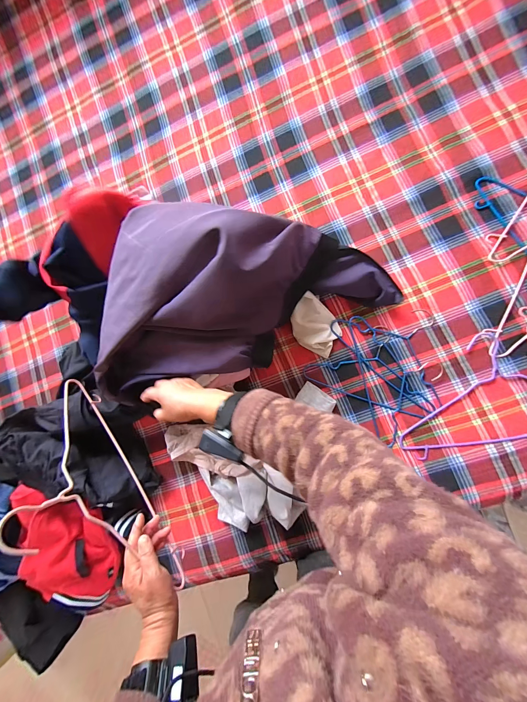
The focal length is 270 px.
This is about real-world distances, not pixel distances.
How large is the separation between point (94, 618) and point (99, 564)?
1253 mm

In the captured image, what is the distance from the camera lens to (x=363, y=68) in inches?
24.71

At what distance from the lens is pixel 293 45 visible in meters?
0.650

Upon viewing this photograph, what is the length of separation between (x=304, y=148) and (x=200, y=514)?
2.980ft

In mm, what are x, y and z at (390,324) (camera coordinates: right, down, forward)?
(282, -58, 600)

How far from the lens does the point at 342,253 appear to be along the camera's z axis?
1.825ft

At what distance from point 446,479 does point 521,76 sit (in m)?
0.858

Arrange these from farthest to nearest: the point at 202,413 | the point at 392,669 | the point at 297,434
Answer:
the point at 202,413 → the point at 297,434 → the point at 392,669

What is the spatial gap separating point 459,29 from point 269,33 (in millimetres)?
425

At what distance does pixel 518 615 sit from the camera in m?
0.129

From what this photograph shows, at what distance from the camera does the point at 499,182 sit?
0.569 meters

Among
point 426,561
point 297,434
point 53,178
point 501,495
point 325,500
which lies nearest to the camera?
point 426,561

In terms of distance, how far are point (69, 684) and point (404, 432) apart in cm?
199.1

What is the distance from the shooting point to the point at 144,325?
0.479m

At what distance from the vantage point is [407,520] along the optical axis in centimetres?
19.5

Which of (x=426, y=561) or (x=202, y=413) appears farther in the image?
(x=202, y=413)

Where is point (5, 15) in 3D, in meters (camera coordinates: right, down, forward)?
(-0.747, -0.969, 0.779)

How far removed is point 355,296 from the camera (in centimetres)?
60.7

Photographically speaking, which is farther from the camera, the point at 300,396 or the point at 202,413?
the point at 300,396

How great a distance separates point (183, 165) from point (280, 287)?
0.456m

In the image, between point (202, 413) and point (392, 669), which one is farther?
point (202, 413)

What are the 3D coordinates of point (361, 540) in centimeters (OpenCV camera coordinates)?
(7.4, 14.3, 20.4)

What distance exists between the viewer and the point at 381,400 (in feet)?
1.944
